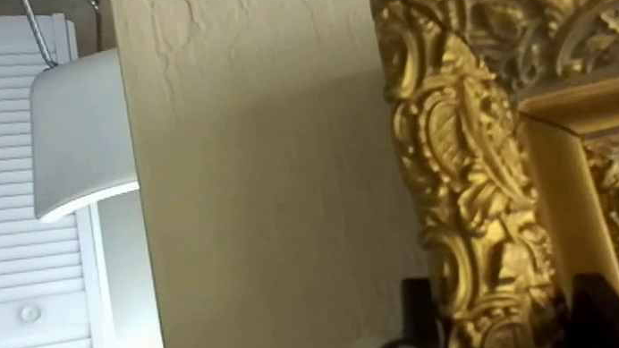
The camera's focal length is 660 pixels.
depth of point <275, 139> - 23.6 cm
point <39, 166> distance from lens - 131.3 cm
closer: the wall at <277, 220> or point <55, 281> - The wall at <277, 220>
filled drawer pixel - Not visible
